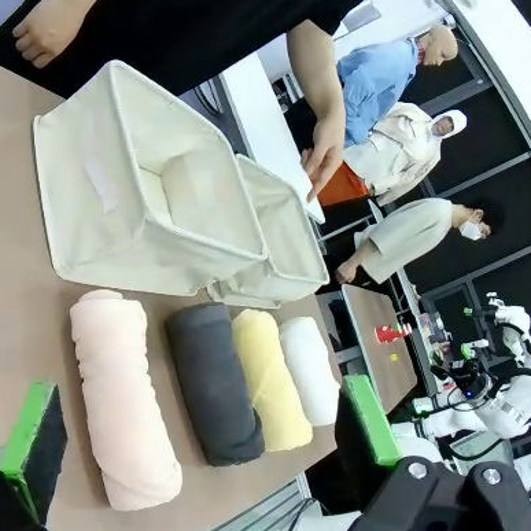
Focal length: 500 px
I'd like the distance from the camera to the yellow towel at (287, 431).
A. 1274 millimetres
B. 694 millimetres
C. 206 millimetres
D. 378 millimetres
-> B
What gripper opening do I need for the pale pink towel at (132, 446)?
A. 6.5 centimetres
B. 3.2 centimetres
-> A
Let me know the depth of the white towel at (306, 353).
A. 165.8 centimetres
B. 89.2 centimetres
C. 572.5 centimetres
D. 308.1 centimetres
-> B
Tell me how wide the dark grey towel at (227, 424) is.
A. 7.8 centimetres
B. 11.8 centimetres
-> A
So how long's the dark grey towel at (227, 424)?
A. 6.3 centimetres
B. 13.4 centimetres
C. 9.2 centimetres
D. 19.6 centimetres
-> D
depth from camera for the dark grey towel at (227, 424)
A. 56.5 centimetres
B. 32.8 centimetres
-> A
